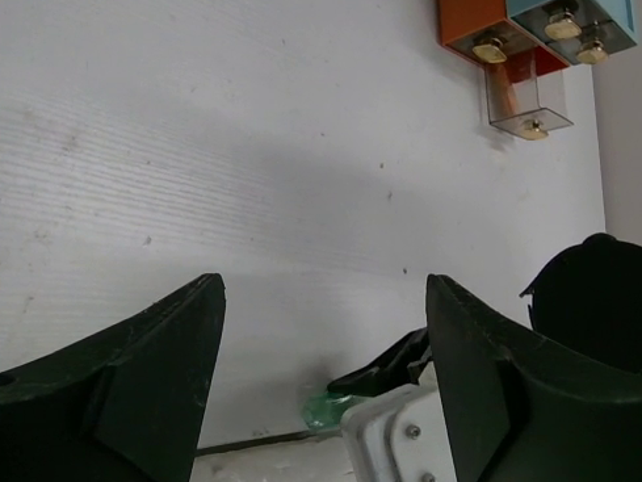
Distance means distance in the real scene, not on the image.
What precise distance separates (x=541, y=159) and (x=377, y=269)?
37.7cm

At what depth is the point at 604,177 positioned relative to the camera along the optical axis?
84.1 cm

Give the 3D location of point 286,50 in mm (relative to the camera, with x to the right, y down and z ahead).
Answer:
(-25, -140, 374)

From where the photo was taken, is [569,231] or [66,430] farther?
[569,231]

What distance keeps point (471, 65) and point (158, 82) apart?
388 mm

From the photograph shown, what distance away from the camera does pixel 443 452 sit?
0.672ft

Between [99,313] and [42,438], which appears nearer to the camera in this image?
[42,438]

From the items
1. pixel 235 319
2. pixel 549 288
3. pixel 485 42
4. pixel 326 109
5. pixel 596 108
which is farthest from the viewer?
pixel 596 108

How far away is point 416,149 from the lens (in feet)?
1.561

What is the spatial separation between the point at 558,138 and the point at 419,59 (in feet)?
1.114

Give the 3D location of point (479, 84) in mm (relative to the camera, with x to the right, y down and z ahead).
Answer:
(182, -179, 575)

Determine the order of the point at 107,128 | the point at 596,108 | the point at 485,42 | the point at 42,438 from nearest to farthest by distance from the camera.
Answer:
the point at 42,438, the point at 107,128, the point at 485,42, the point at 596,108

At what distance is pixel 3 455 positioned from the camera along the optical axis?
56 millimetres

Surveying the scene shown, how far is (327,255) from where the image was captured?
38.4 cm

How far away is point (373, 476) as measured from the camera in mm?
201

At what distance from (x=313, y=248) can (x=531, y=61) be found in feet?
1.118

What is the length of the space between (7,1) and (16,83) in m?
0.041

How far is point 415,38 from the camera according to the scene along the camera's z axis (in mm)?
491

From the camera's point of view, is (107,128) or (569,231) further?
(569,231)

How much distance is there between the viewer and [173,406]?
0.106 metres

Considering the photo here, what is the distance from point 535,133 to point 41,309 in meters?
0.515

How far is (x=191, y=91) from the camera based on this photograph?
316 mm

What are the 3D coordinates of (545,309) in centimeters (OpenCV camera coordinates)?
(9.0, 2.7, 20.4)
